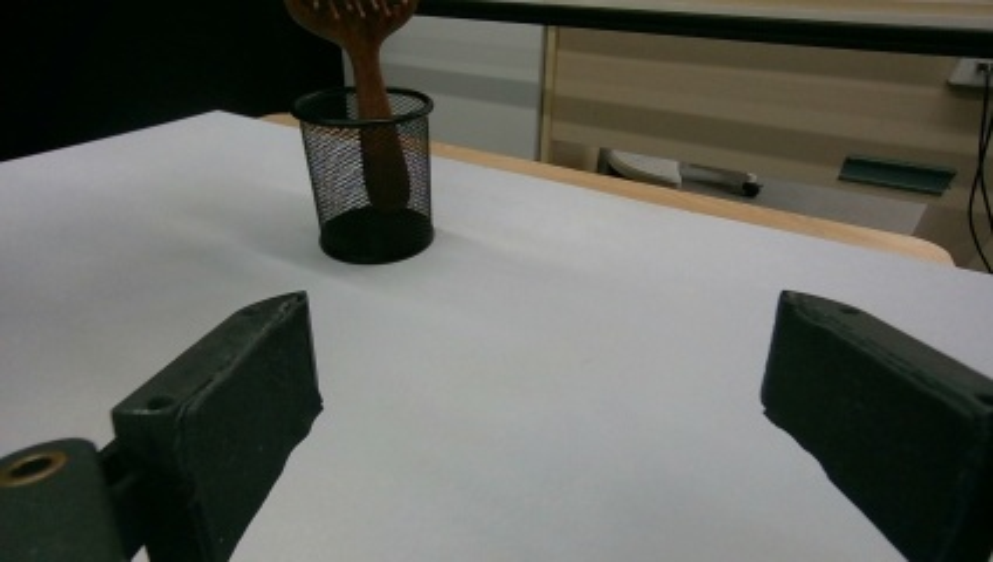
the cup at (x=361, y=176) range from camera ... 12.3 inches
true width of the cup at (x=361, y=176) ... 3.0 inches
range to the brush handle at (x=378, y=129) ... 11.7 inches
